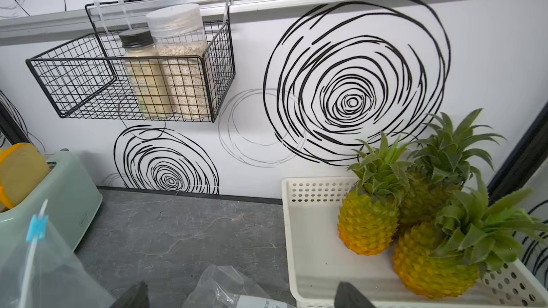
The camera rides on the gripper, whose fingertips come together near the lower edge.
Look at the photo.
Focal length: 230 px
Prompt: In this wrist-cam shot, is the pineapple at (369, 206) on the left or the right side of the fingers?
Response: right

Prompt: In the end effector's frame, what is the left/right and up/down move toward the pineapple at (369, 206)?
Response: right 217 millimeters, down 147 millimeters

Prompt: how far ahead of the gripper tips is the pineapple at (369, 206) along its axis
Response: 258 millimeters

